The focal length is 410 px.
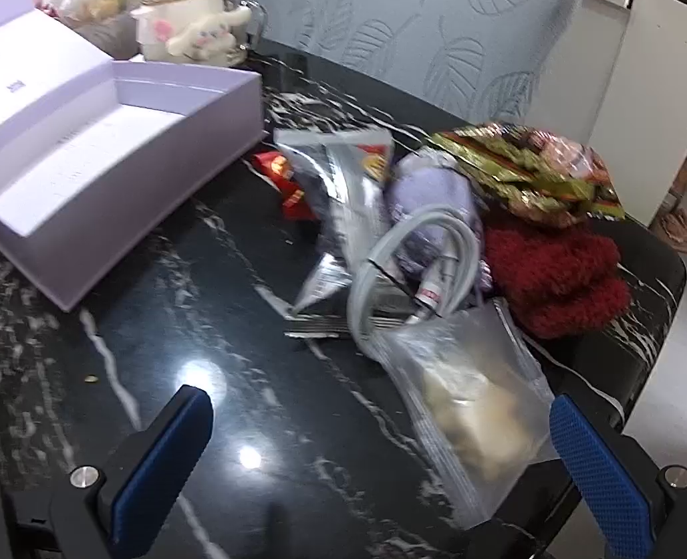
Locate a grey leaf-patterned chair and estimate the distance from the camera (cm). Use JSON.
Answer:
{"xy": [418, 12], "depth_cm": 46.3}

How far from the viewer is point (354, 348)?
199 millimetres

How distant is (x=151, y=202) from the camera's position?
0.809ft

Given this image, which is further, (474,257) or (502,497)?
(474,257)

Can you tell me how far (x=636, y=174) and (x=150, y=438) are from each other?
1733mm

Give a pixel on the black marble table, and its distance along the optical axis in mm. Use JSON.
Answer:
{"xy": [219, 299], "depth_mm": 218}

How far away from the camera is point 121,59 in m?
0.504

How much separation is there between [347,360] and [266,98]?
0.313 metres

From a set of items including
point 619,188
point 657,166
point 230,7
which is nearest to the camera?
point 230,7

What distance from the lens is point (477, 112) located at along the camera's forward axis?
443 mm

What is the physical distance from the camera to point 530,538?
0.438ft

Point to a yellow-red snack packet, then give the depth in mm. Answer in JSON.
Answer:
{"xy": [532, 171], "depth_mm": 180}

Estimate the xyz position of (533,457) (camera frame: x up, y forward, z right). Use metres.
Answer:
(-0.081, 0.157, 0.083)

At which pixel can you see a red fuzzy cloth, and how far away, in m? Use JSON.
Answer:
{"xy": [552, 273], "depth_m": 0.163}

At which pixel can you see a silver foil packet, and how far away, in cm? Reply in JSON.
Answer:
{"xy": [339, 191], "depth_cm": 19.1}

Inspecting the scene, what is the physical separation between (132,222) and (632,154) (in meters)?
1.648

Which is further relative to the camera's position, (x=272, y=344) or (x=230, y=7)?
(x=230, y=7)

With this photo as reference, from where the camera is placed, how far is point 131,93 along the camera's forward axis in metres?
0.375

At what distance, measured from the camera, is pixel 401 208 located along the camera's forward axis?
21.1 centimetres

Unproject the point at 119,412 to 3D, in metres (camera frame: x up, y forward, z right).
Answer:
(-0.064, 0.170, -0.109)

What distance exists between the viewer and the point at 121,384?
0.590 feet

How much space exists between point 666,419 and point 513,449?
45.39 inches

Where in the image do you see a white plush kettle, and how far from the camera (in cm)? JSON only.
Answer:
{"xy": [185, 12], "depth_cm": 31.1}
